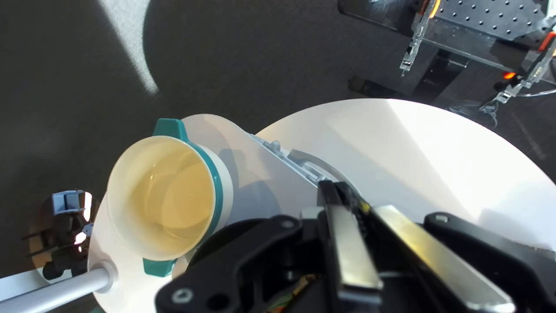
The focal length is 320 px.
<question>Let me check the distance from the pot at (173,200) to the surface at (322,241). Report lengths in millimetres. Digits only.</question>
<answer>302</answer>
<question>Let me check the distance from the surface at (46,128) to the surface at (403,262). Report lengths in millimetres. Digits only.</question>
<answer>2335</answer>
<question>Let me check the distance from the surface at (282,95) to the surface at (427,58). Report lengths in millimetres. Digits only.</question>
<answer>696</answer>
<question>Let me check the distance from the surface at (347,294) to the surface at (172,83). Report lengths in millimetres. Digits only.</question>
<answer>1854</answer>
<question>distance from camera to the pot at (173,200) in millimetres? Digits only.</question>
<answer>379</answer>
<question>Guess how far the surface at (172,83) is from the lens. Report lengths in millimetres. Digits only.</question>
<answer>1770</answer>
